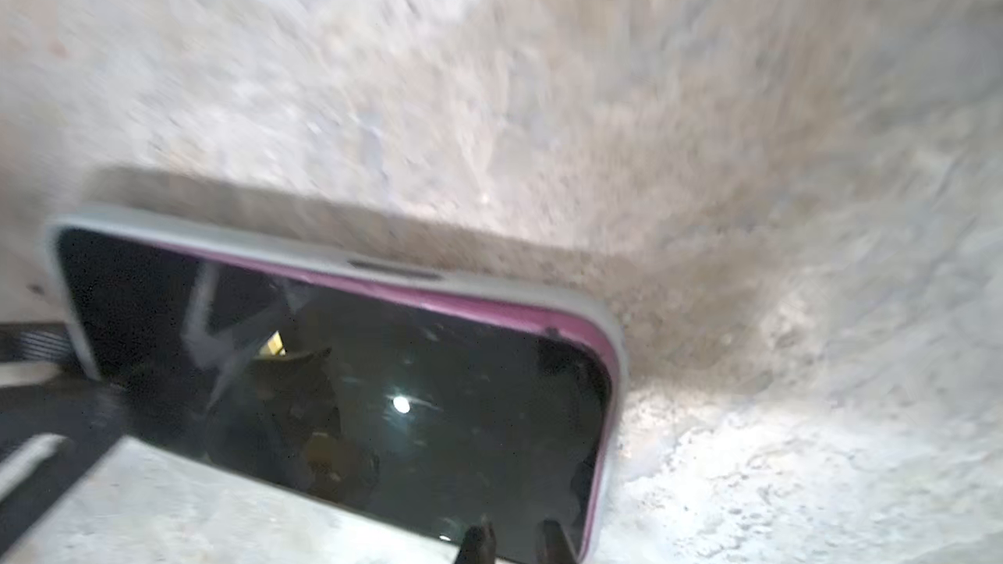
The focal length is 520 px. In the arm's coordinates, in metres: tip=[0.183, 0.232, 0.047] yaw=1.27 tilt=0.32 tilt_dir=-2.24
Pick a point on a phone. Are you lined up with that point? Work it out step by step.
Phone: at (409, 392)
Spot straight below the gripper: (535, 445)
Gap right in the image ≈ -0.031 m
Gap up in the image ≈ 0.008 m
Image right, in the arm's axes = (cos(yaw), sin(yaw)) = (cos(1.27), sin(1.27)) = (0.296, 0.955)
Image up, in the arm's axes = (-sin(yaw), cos(yaw)) = (-0.955, 0.296)
Move = gap right · image right + gap up · image up = -0.031 · (0.296, 0.955) + 0.008 · (-0.955, 0.296) = (-0.017, -0.027) m
New position = tip + move = (0.183, 0.232) + (-0.017, -0.027) = (0.166, 0.205) m
Length of the move = √((-0.017)² + (-0.027)²) = 0.032 m
Lined up (within 0.02 m)? 0.032 ≥ 0.02, so no
